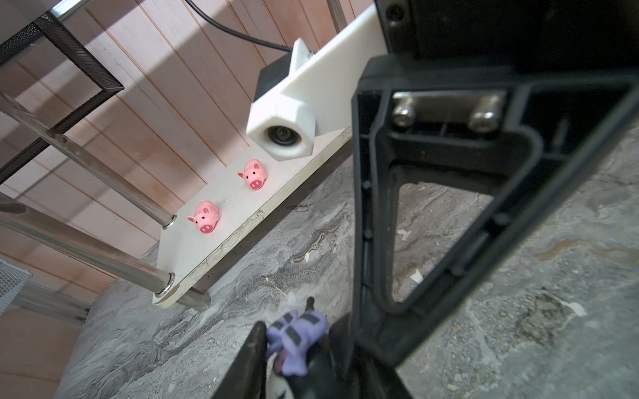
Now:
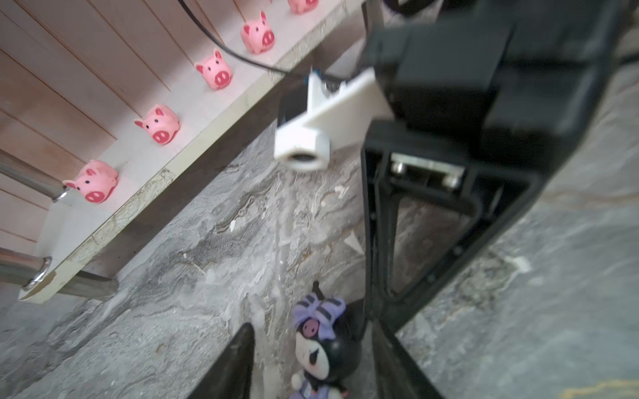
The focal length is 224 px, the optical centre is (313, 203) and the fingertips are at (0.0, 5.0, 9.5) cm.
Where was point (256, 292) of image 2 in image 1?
[333, 315]
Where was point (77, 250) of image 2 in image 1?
[195, 269]
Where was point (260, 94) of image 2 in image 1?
[332, 152]
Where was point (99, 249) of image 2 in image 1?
[208, 269]
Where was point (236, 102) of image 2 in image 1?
[314, 159]
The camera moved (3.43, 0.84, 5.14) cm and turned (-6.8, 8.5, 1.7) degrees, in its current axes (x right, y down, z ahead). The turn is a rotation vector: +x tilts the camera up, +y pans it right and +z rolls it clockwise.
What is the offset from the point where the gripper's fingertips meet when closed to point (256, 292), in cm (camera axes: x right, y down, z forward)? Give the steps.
Same point in image 1: (333, 315)
Lens distortion: small
With the camera's turn undone = (333, 315) rotated by (6.8, -8.5, -1.7) degrees = (302, 283)
Shift in x = 302 − 256 = 46 px
Pixels from centre = 302 − 313 = -11 px
Depth = (focal length × move right − pixels from centre × move ahead) ÷ shift = (224 × 3.43 − (-11) × 5.14) ÷ 46 = (768.32 − (-56.54)) ÷ 46 = 824.86 ÷ 46 = 17.9 cm
Right of the camera ≈ -4.6 cm
Down from the camera ≈ 6.6 cm
From the fingertips = (right, down, depth) − fingertips = (-4.6, 6.6, 17.9) − (0.0, 5.0, 9.5) = (-4.6, 1.6, 8.4) cm
Between the fingers? no
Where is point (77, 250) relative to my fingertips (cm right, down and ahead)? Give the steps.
Same point in image 1: (195, 269)
Lens distortion: small
With the camera's turn undone = (195, 269) rotated by (6.8, -8.5, -1.7) degrees = (155, 250)
Shift in x = 155 − 77 = 78 px
Pixels from centre = 155 − 313 = -158 px
Depth = (focal length × move right − pixels from centre × move ahead) ÷ shift = (224 × 3.43 − (-158) × 5.14) ÷ 78 = (768.32 − (-812.12)) ÷ 78 = 1580.44 ÷ 78 = 20.3 cm
Right of the camera ≈ -21.5 cm
Down from the camera ≈ 3.9 cm
From the fingertips = (right, down, depth) − fingertips = (-21.5, 3.9, 20.3) − (0.0, 5.0, 9.5) = (-21.5, -1.1, 10.8) cm
Between the fingers? no
